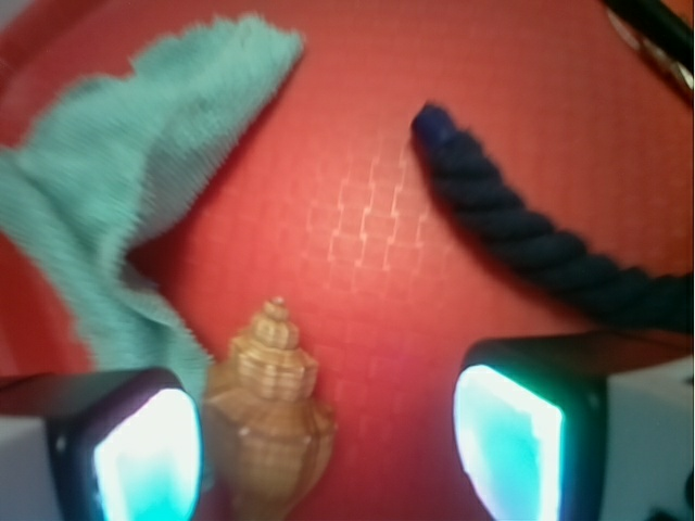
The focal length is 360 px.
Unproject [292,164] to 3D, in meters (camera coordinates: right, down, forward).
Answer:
(-0.012, -0.033, 0.117)

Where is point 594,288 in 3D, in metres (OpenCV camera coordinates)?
(0.071, 0.006, 0.092)

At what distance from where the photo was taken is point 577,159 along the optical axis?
106mm

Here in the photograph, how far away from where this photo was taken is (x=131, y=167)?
111 mm

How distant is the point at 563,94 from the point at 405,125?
5.3 centimetres

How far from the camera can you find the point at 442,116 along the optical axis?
4.07 inches

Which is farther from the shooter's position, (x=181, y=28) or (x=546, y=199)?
(x=181, y=28)

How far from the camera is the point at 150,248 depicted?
0.12 meters

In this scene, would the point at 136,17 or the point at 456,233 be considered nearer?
the point at 456,233

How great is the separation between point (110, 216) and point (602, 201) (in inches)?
5.93

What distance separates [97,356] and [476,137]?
0.436 feet

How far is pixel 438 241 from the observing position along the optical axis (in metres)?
0.11

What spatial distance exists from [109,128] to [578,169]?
0.15 metres

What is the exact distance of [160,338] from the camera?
10.4 cm

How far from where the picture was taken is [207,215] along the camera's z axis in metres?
0.12

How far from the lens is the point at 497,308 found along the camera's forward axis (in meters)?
0.10

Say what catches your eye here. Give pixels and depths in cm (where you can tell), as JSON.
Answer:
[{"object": "navy rope", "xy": [521, 233]}, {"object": "tray", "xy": [358, 130], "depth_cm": 11.7}, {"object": "shell", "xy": [272, 413], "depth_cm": 8.0}]

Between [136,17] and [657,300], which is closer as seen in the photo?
[657,300]
